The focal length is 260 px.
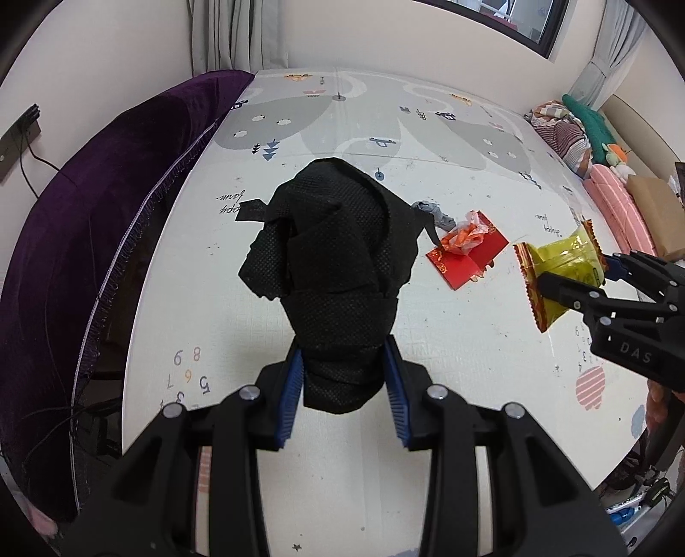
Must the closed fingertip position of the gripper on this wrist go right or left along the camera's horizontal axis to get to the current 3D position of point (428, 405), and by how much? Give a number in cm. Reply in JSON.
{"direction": "right", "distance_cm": 2.6}

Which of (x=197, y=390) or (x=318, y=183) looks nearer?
(x=318, y=183)

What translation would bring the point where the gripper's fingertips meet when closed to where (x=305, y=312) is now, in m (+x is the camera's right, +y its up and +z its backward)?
(-0.015, 0.022, 0.030)

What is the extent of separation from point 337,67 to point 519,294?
49.76 inches

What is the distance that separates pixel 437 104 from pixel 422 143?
428 millimetres

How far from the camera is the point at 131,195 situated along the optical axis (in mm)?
381

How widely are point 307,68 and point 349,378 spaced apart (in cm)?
137.5

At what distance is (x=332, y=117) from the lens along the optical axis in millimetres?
674

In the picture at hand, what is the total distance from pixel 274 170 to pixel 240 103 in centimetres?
48.7

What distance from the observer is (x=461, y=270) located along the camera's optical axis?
449mm

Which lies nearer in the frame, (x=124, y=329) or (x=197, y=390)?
(x=197, y=390)

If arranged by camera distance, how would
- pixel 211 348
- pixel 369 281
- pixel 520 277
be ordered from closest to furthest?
pixel 369 281 → pixel 211 348 → pixel 520 277

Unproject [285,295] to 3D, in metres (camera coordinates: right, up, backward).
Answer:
(-0.023, -0.007, -0.103)

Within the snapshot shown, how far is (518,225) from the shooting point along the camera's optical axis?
0.537 metres

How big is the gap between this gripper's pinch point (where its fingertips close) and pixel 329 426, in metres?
0.239

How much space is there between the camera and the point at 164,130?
0.453 m

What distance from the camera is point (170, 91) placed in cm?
49.7

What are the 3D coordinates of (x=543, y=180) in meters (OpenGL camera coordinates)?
(0.724, 0.353, -0.696)

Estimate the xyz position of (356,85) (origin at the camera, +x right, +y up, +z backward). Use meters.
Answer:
(0.053, 0.779, -0.856)

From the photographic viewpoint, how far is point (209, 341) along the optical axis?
1.124 ft

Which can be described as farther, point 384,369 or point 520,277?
point 520,277

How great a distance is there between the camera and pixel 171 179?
0.510 meters

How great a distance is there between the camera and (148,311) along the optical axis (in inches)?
13.79

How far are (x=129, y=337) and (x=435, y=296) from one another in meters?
0.567

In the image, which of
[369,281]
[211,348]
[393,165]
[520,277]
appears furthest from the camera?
[393,165]

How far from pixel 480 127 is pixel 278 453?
3.842 feet

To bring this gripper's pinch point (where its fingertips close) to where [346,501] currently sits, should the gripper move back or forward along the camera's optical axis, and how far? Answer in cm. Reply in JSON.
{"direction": "forward", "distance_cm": 12.2}
